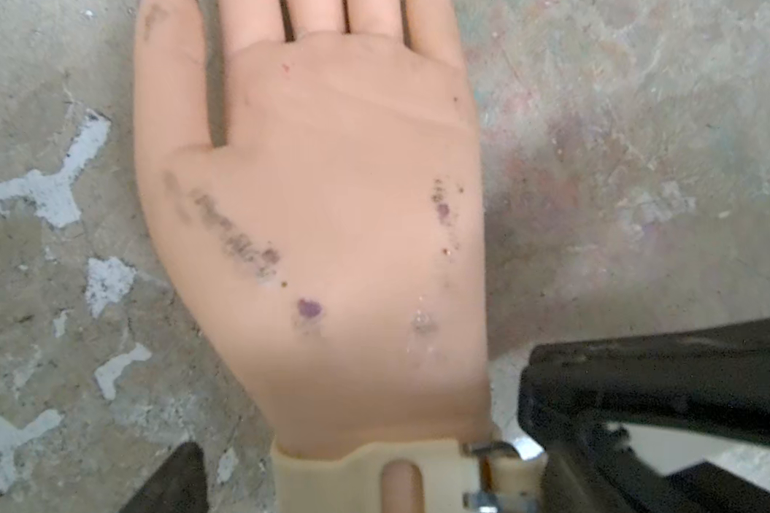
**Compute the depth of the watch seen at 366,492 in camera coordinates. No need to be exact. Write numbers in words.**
Ninety-six millimetres.

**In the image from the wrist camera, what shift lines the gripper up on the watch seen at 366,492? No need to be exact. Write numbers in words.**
Two millimetres left, then four millimetres down.

